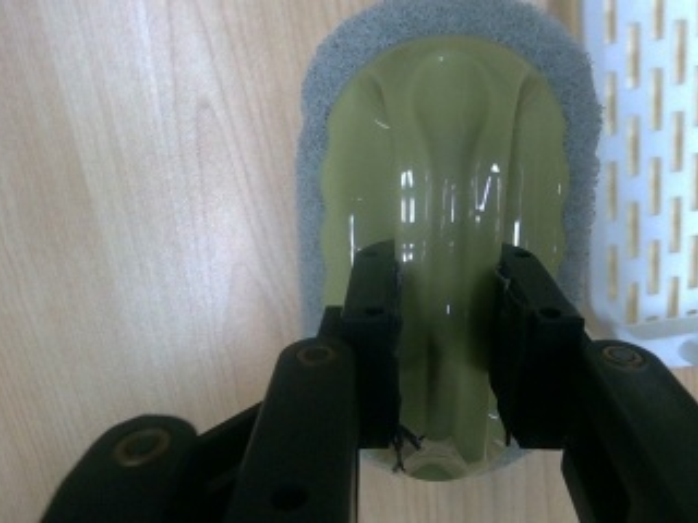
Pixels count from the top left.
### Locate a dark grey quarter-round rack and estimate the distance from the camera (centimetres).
I can't answer that: there isn't a dark grey quarter-round rack in the photo.

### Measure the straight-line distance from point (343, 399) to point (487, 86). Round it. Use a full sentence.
Taking depth into account, point (343, 399) and point (487, 86) are 7 centimeters apart.

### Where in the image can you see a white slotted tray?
(686, 164)

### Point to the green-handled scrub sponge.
(446, 140)

